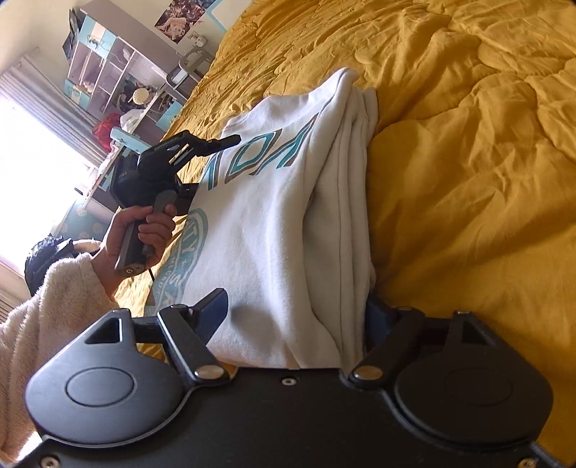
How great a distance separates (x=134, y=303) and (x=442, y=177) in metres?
0.439

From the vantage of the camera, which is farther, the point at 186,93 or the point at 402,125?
the point at 186,93

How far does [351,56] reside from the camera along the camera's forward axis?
0.312m

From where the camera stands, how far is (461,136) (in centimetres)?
13.4

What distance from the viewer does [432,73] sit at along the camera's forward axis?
180mm

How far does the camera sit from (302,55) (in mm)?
481

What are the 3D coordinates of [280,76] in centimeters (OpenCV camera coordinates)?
(-2.0, -31.2, 47.0)

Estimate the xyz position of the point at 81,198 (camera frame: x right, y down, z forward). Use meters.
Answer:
(-2.022, -0.330, 2.006)

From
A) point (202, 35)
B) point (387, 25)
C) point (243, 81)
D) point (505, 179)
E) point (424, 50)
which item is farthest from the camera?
point (202, 35)

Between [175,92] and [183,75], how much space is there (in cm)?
17.6

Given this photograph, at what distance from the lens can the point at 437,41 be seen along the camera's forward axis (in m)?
0.182

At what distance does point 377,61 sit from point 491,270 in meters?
0.285

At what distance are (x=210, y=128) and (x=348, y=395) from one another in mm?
597

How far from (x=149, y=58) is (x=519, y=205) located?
2.237 metres

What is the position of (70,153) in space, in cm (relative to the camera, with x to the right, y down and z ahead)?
(-224.7, -80.9, 196.4)

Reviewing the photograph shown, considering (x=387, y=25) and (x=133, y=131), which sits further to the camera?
(x=133, y=131)

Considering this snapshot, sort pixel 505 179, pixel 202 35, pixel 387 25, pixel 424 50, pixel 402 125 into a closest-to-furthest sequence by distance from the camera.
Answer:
1. pixel 505 179
2. pixel 402 125
3. pixel 424 50
4. pixel 387 25
5. pixel 202 35

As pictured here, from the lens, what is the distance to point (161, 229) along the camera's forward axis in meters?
0.291

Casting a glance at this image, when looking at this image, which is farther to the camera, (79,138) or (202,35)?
(79,138)

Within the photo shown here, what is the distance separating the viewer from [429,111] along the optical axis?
6.65 inches

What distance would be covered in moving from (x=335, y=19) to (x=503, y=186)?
774 mm

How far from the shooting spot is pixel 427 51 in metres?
0.199

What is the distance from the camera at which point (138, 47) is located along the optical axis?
1.413 metres
